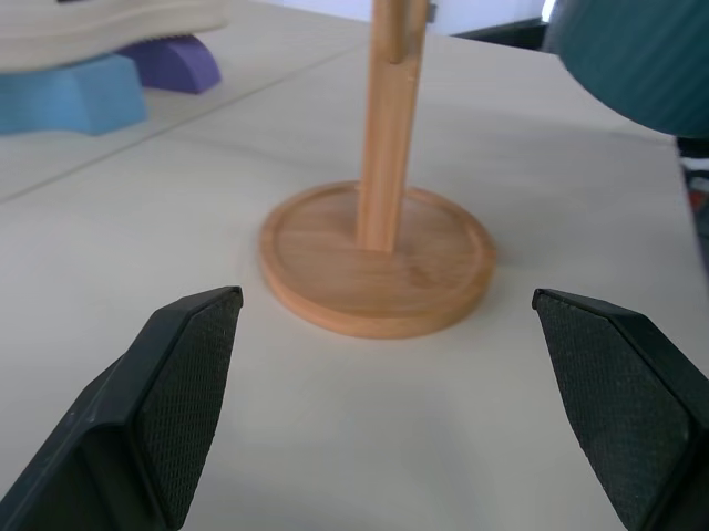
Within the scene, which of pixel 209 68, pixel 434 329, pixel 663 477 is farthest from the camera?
pixel 209 68

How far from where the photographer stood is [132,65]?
1.109 ft

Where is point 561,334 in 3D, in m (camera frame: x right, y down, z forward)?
(0.043, 0.014, 0.090)

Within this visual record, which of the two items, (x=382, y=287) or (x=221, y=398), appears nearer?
(x=221, y=398)

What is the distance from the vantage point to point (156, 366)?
0.063 meters

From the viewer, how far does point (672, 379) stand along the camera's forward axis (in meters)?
0.062

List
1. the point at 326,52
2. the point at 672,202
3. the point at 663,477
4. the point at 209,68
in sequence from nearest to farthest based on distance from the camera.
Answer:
the point at 663,477 → the point at 672,202 → the point at 209,68 → the point at 326,52

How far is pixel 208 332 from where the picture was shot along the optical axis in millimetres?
81

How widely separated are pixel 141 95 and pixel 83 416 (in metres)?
0.364

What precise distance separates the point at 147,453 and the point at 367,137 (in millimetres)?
159

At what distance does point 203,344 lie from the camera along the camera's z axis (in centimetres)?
7.8

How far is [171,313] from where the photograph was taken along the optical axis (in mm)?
75

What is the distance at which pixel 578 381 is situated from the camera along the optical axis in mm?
82

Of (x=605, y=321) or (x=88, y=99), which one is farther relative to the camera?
(x=88, y=99)

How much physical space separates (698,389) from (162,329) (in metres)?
0.081

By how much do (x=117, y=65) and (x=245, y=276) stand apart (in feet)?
0.735

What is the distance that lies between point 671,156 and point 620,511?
0.437 meters

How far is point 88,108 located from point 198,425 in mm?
333

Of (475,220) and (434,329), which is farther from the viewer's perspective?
(475,220)

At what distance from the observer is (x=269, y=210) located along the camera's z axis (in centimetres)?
27.4

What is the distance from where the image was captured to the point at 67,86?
30.7 cm

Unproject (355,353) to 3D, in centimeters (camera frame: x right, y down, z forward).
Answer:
(0.0, 3.8, 19.4)

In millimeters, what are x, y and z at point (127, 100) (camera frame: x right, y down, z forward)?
(-180, -133, 345)
